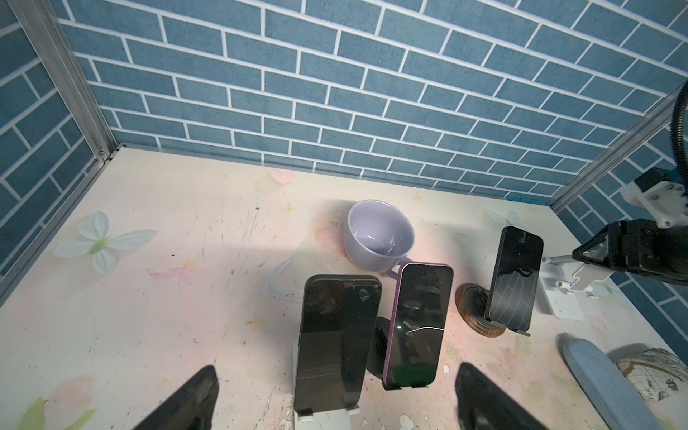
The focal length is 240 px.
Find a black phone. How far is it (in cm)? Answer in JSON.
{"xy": [340, 297], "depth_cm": 21.4}
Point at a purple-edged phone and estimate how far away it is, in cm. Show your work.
Pixel: (424, 282)
Edges: (406, 386), (428, 263)
Apparent size = √((428 - 406)² + (386 - 263)²) = 125 px
True size ≈ 14.5 cm
Depth = focal length × true size / apparent size = 240 × 14.5 / 125 = 27.8 cm
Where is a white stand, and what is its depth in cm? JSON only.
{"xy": [560, 285], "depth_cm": 46.6}
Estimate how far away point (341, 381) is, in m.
0.244
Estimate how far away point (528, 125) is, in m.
0.567
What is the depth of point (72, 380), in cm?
26.3
